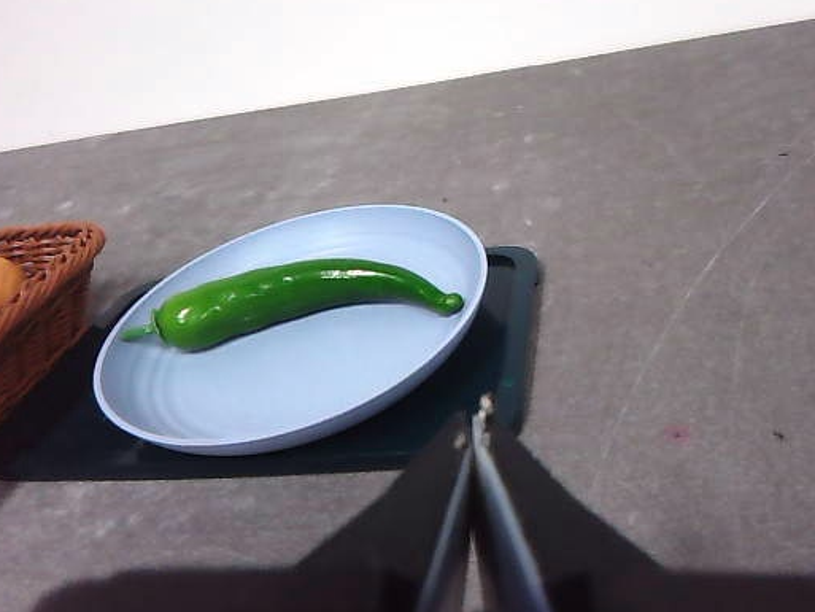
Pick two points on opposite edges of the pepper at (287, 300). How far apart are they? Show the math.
True size ~ 14.6 cm
Edges: (151, 320), (426, 280)
Size in pixels = sqrt((426 - 151)**2 + (320 - 280)**2) = 278 px
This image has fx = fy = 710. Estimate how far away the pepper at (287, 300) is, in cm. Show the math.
Distance from the camera = focal length * true size / size in pixels = 710 * 14.6 / 278 = 37.3 cm
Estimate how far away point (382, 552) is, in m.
0.082
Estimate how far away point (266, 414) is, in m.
0.335
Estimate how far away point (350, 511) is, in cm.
28.4
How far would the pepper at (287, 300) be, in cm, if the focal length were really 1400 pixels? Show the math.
Distance from the camera = focal length * true size / size in pixels = 1400 * 14.6 / 278 = 73.5 cm
